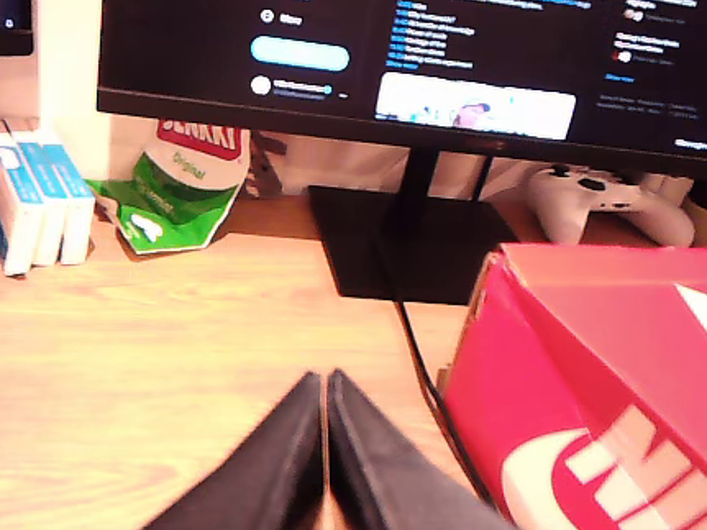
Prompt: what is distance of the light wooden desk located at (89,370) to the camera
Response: Depth: 411 mm.

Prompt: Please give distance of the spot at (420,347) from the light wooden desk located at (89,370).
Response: Looks like 215 mm.

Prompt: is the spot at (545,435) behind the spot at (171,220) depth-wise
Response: no

